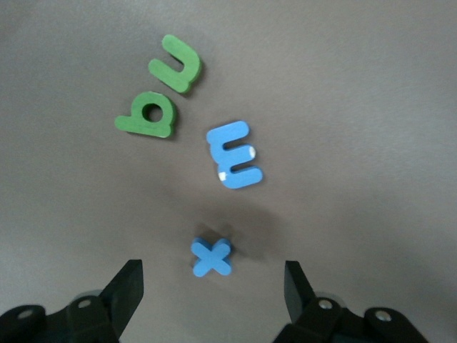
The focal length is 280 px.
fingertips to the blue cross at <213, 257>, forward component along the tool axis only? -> 0.7cm
